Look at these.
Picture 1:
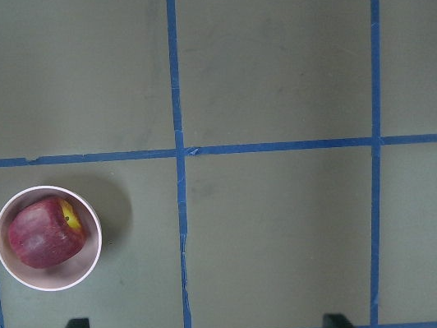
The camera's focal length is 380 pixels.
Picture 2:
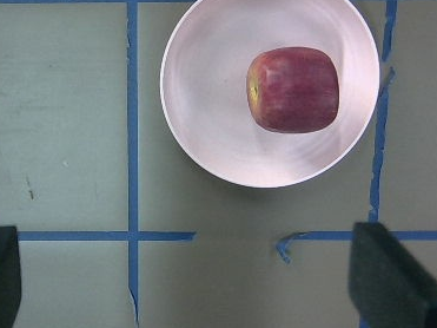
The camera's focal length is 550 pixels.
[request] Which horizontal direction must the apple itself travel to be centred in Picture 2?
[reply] Left.
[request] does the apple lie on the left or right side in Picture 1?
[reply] Left.
